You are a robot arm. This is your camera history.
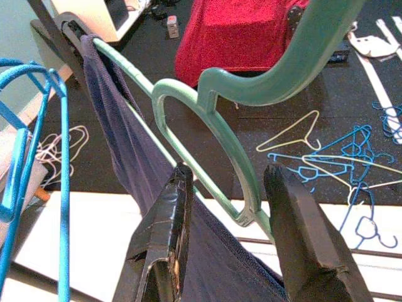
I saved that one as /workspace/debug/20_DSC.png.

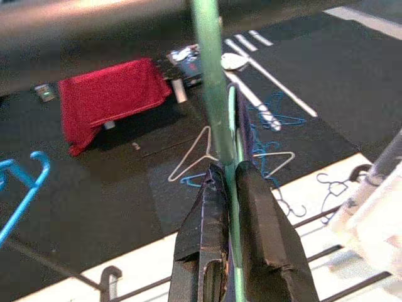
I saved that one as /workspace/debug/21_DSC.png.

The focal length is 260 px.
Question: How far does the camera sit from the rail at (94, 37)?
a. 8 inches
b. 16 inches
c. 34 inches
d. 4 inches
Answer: d

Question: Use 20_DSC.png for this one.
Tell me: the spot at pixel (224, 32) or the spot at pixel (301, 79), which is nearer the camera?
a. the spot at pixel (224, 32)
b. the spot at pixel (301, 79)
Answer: b

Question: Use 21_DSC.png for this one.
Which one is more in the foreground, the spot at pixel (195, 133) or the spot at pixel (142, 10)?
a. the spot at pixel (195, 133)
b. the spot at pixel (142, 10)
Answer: b

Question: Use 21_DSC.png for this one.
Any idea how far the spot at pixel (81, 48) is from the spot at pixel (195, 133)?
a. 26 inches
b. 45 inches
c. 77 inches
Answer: b

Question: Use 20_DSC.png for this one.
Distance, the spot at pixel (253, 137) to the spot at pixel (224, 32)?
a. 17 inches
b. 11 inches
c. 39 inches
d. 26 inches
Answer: a

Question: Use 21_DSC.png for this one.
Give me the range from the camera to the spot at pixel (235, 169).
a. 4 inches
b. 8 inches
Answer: a

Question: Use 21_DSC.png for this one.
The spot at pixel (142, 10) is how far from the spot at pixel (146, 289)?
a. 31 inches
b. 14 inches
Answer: a

